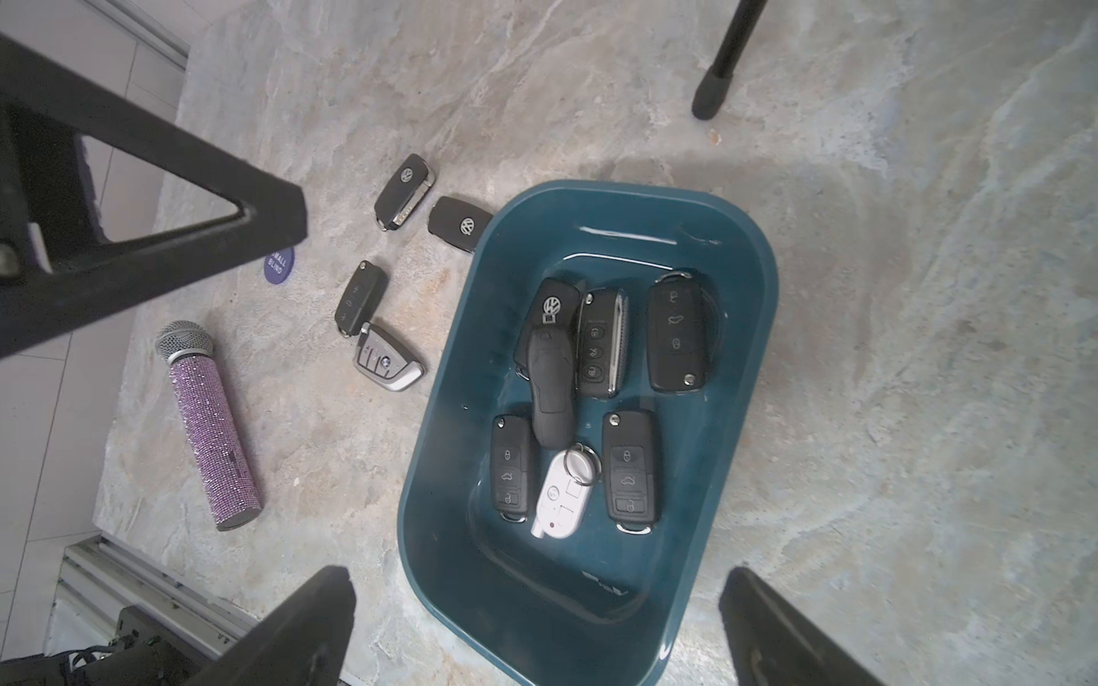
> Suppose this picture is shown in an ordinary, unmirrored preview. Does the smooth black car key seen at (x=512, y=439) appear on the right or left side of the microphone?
Right
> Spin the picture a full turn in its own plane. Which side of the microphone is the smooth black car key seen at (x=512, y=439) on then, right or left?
Right
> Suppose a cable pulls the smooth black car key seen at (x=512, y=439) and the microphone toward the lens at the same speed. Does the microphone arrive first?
No
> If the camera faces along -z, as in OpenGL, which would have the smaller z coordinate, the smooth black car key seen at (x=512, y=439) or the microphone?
The microphone
